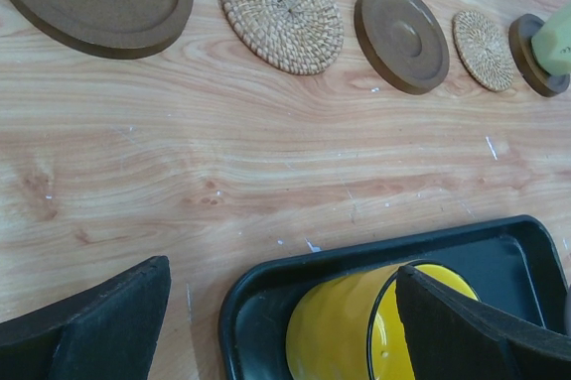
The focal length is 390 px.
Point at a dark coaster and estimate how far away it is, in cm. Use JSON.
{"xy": [119, 19], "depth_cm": 22.9}
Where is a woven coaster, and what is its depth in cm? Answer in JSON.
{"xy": [289, 22], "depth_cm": 29.6}
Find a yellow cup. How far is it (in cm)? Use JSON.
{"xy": [347, 347], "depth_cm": 18.0}
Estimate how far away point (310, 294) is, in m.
0.241
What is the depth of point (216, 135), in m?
0.251
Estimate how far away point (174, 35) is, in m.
0.245
